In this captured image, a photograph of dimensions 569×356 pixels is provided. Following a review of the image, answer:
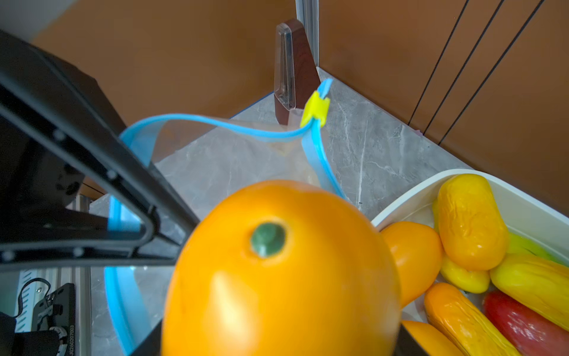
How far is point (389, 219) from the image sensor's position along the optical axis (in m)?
0.282

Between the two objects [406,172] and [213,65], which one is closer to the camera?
[406,172]

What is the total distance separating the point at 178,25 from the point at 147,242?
1.596ft

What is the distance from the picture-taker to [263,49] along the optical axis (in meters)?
0.538

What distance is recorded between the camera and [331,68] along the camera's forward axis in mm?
580

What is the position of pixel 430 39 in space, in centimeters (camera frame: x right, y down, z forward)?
(25.7, -21.0, 33.5)

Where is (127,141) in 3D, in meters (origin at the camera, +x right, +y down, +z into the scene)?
(-0.052, -0.010, 0.069)

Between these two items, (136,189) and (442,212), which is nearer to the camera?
(136,189)

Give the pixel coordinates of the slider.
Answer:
[316, 109]

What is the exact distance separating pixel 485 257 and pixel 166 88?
0.615 m

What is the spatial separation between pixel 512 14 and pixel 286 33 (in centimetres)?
29.5

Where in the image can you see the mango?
(277,278)

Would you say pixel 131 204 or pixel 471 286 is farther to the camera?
pixel 471 286

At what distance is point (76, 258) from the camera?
0.062 m

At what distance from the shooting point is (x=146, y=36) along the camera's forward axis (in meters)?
0.393

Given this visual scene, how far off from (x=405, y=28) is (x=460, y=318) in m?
0.420

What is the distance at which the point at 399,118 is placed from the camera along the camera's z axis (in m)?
0.472

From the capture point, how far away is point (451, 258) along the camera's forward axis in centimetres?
23.9

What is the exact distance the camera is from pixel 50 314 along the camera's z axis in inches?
14.07
